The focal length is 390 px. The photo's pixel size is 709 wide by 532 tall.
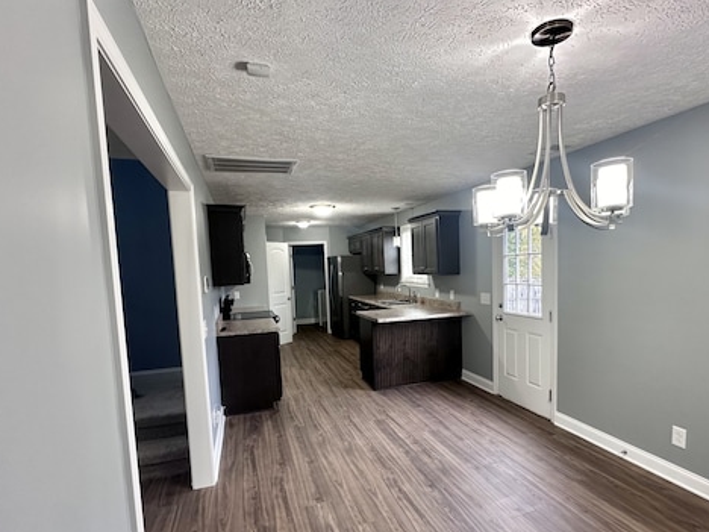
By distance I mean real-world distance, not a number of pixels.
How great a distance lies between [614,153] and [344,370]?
13.5 feet

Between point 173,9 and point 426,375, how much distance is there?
4.24 metres

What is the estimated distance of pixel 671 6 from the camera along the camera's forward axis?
1.43 meters

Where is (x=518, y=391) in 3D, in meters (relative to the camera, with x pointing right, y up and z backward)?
(1.72, -1.31, -3.84)

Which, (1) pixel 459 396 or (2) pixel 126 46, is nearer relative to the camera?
(2) pixel 126 46

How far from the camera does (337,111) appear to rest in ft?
7.78

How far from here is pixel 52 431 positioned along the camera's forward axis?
2.20 feet

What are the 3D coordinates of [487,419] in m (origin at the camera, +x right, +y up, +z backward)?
(1.28, -1.47, -3.54)

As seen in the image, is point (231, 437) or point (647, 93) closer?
point (647, 93)

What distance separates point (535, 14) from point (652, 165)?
1.73 metres

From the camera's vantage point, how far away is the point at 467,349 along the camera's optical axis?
4.74m

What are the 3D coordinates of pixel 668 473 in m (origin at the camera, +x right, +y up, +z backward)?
(2.10, -1.39, -2.36)

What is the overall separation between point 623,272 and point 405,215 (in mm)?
4005

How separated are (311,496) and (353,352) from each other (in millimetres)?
4293

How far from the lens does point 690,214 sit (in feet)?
7.64

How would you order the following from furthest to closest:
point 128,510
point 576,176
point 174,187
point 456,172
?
point 456,172
point 576,176
point 174,187
point 128,510

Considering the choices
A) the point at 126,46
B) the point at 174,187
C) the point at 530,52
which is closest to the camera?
the point at 126,46

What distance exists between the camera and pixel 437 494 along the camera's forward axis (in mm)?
2366

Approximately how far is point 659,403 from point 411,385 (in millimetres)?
2640

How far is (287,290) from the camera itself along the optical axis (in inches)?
312

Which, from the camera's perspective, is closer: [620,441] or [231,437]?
[620,441]

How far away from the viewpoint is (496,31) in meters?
1.59

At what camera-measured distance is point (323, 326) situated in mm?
9596
